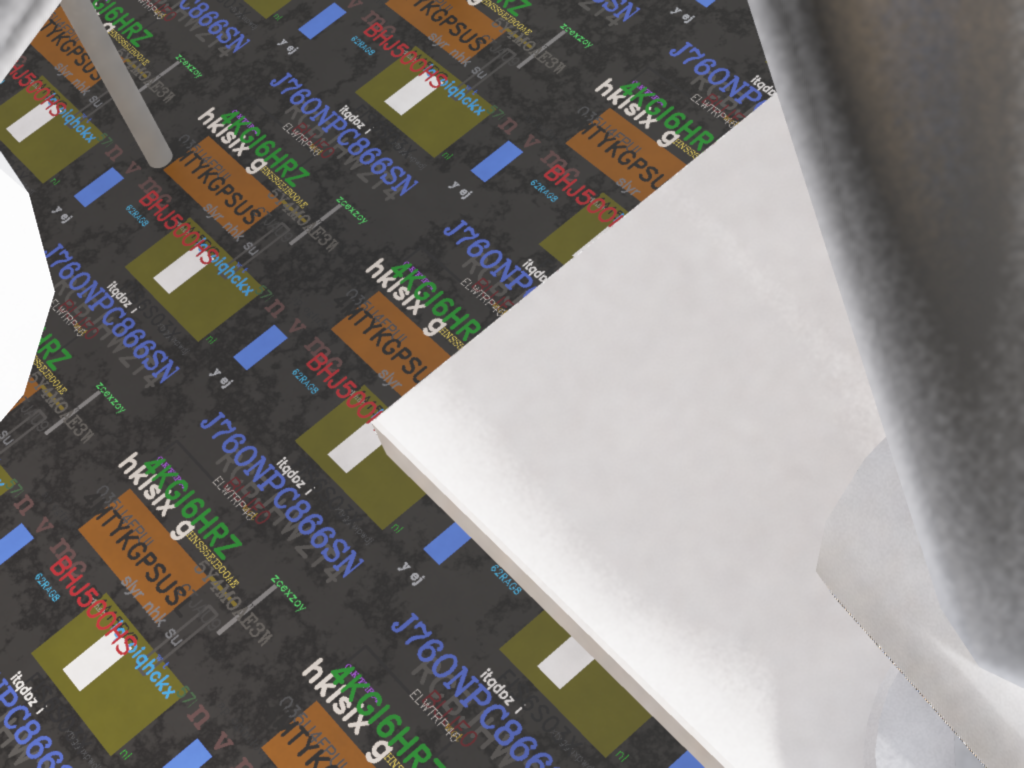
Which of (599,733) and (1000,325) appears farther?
(599,733)

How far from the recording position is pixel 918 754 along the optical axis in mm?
603

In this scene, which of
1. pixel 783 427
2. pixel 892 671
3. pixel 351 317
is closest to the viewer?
pixel 892 671

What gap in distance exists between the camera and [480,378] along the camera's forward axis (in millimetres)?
760

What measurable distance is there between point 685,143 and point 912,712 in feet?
4.575

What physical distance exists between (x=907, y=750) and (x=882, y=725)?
0.011 meters

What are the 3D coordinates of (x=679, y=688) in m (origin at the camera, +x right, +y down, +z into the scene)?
(0.059, 0.107, 0.670)

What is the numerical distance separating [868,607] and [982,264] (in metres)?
0.230

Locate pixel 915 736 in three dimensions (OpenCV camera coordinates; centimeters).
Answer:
(12.8, 11.2, 60.6)

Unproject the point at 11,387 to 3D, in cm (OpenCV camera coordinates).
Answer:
(-8.7, 0.1, 33.4)

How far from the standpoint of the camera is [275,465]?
184.2 centimetres

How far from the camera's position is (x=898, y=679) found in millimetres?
618

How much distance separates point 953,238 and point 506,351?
479mm

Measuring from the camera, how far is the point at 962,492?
378 mm

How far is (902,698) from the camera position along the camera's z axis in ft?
2.015

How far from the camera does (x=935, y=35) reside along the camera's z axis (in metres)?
0.248

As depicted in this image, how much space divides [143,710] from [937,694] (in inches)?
52.00

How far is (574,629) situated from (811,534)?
9.4cm

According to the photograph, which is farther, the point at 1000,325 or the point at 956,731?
the point at 956,731

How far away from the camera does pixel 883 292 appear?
0.322 metres

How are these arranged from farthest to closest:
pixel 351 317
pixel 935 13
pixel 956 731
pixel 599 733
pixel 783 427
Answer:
pixel 351 317
pixel 599 733
pixel 783 427
pixel 956 731
pixel 935 13

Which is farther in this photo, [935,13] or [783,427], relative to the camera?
[783,427]

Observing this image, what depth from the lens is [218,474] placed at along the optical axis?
6.069ft
